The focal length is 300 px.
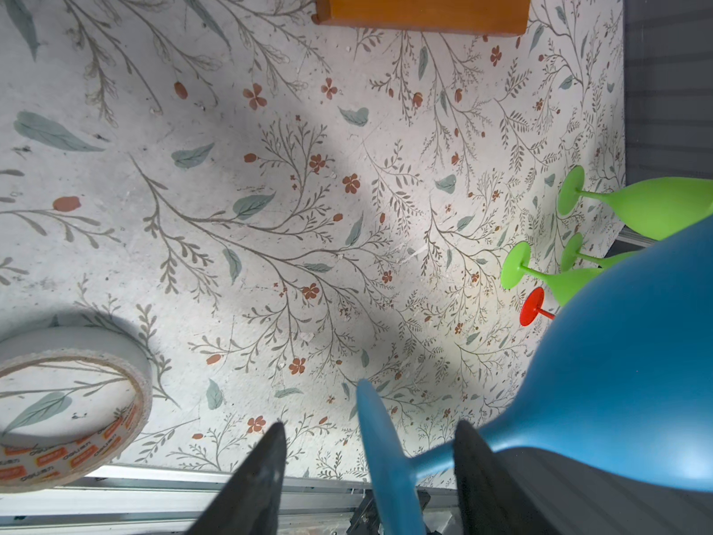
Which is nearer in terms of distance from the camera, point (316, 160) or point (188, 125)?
point (188, 125)

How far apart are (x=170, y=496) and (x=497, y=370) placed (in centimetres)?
52.1

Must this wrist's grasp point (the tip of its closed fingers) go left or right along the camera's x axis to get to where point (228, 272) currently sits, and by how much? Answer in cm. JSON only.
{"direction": "left", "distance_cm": 9.8}

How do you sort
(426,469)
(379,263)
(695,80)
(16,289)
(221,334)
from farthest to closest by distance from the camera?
1. (695,80)
2. (379,263)
3. (221,334)
4. (16,289)
5. (426,469)

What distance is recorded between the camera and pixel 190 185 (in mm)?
195

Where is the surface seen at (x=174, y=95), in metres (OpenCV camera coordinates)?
(-0.104, -0.092, 0.176)

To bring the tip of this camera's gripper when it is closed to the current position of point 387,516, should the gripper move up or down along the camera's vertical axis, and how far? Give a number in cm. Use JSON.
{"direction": "down", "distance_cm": 2.4}

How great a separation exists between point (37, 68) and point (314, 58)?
0.144 metres

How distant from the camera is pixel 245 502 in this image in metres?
0.066

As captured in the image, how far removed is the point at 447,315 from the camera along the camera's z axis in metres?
0.406

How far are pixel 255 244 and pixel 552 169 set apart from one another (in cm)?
43.4

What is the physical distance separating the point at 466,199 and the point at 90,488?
41.1cm

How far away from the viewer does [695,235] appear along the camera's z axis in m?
0.097

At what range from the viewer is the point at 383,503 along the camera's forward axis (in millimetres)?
97

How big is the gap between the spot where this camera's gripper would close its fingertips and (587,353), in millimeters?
78

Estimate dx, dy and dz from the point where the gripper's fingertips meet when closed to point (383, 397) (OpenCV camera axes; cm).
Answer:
(3.2, 10.7, 29.3)

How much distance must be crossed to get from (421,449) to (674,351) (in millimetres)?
487

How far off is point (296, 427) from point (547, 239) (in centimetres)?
47.2

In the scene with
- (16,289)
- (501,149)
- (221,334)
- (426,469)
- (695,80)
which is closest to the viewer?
(426,469)

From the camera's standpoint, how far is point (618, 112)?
48.4cm

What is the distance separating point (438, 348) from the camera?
421 mm

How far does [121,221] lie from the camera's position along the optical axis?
183 mm

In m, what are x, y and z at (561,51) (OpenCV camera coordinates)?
(0.246, -0.242, 0.348)

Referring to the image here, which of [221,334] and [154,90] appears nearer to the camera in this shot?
[154,90]

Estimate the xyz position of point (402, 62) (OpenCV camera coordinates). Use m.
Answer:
(0.039, -0.157, 0.244)

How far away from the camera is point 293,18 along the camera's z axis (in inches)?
7.64
